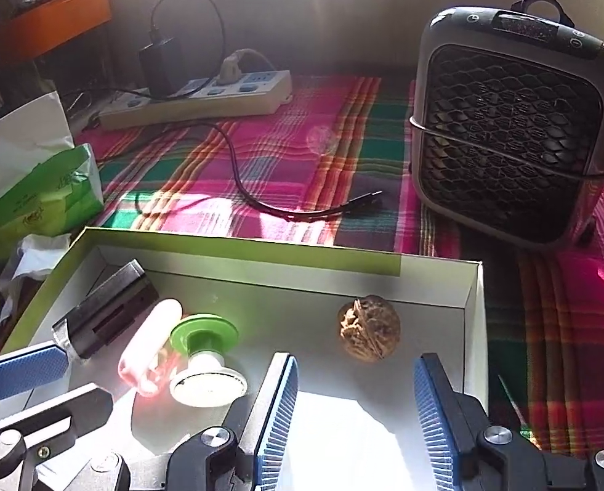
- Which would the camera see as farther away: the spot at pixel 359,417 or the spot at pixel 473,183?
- the spot at pixel 473,183
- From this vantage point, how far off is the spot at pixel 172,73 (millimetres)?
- 410 millimetres
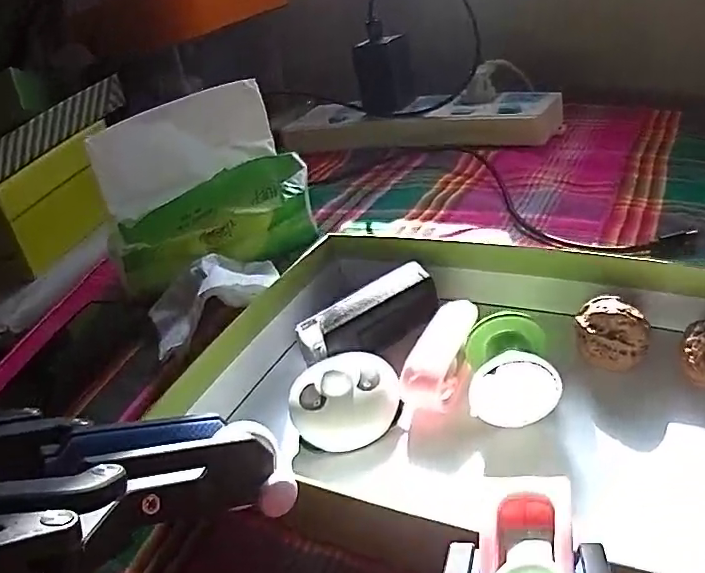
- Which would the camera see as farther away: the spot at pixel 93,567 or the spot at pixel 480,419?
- the spot at pixel 480,419
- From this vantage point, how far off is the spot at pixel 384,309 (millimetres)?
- 274 millimetres
